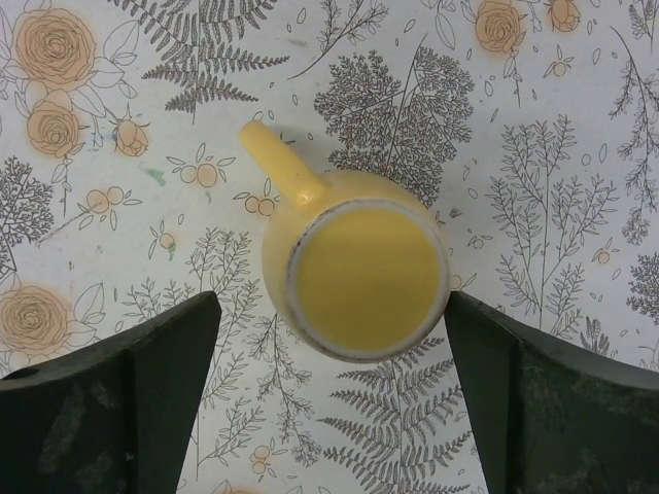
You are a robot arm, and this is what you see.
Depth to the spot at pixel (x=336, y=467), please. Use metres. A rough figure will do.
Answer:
That's 0.25 metres.
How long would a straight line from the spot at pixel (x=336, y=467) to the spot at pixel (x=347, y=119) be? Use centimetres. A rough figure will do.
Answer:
Just about 21 centimetres.
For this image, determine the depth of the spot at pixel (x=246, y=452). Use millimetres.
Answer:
The spot at pixel (x=246, y=452) sits about 246 millimetres away.
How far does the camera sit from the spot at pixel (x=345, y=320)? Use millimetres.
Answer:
133 millimetres or so.
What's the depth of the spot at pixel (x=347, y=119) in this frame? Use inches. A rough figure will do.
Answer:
About 9 inches.
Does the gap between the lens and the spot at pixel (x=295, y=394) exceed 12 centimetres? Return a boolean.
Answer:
True
